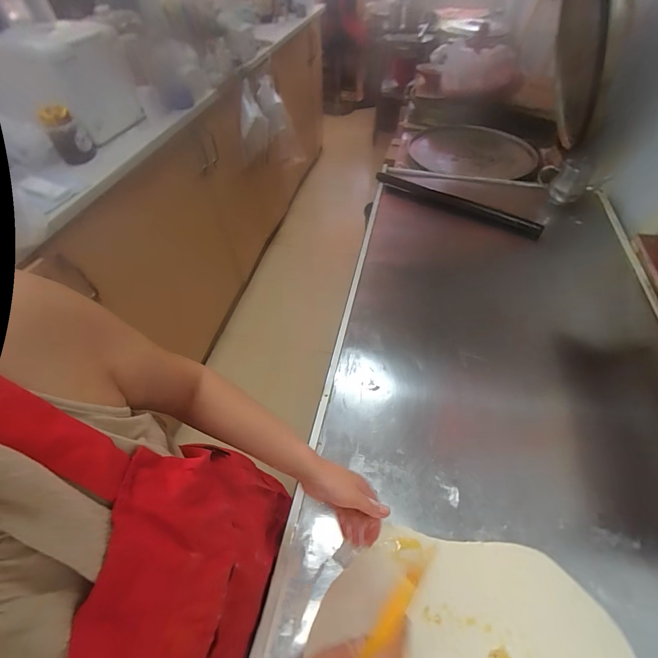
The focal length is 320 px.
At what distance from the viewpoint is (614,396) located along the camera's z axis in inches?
37.51

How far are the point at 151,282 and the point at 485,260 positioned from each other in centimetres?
202.2

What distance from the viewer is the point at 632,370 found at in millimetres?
920

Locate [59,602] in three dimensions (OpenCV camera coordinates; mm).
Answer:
(-159, 160, 188)

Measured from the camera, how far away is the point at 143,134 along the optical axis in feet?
3.438

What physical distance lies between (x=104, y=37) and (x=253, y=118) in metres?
0.663

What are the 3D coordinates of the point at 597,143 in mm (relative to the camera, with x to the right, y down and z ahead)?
(882, -610, 1055)

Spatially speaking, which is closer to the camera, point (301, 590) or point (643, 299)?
point (301, 590)

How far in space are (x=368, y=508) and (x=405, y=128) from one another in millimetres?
1917

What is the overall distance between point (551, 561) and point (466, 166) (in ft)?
4.544

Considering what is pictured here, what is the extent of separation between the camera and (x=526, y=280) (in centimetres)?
108.5

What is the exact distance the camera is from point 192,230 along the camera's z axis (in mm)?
2040

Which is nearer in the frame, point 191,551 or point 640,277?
point 191,551

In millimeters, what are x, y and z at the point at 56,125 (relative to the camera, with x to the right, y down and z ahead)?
(-693, -517, 817)

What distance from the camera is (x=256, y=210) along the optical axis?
6.222 feet

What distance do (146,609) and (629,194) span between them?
1.508m

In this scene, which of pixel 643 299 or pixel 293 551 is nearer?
pixel 293 551

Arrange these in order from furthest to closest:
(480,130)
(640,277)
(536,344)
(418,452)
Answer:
(480,130)
(536,344)
(640,277)
(418,452)

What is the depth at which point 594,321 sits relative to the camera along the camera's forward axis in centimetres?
97.9

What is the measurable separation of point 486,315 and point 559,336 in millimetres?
235

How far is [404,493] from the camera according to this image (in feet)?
1.890

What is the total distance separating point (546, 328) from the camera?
1086 millimetres

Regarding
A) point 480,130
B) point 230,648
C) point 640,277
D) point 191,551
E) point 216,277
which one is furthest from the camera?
point 216,277
